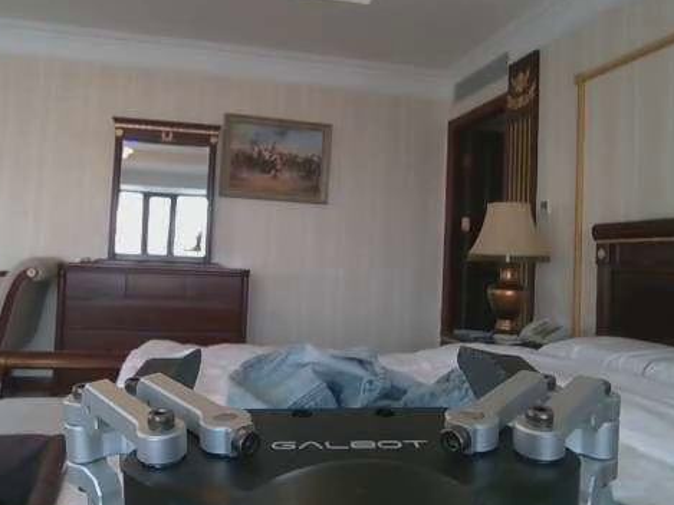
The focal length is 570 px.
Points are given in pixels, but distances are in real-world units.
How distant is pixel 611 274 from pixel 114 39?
342.0 cm

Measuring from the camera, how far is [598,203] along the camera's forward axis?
112.98 inches

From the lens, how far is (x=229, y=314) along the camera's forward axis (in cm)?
357.8

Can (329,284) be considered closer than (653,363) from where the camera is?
No

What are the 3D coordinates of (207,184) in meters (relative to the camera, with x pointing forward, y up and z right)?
(3.976, 0.488, -0.924)

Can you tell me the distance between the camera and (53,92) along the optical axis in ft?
12.171

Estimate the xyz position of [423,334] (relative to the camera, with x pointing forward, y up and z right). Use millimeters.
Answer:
(4456, -633, 657)

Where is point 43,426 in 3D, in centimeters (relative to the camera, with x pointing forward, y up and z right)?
(157.0, -49.6, -83.2)

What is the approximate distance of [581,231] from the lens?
2973 millimetres

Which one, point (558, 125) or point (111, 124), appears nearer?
point (558, 125)

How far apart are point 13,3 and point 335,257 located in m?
2.716

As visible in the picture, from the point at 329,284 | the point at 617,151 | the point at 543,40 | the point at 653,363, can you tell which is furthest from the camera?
the point at 329,284

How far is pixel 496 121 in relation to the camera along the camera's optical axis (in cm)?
414.8

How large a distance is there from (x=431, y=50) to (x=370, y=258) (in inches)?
62.32

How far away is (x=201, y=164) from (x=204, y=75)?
2.151 feet

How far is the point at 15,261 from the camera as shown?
364.6cm

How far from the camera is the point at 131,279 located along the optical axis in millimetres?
3414

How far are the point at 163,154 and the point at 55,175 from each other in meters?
0.736

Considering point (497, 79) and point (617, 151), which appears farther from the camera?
point (497, 79)

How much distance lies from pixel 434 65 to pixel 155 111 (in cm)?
212.2

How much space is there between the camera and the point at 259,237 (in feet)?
13.498

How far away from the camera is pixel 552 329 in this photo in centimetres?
286.5

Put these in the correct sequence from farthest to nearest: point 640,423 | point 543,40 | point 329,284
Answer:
point 329,284, point 543,40, point 640,423
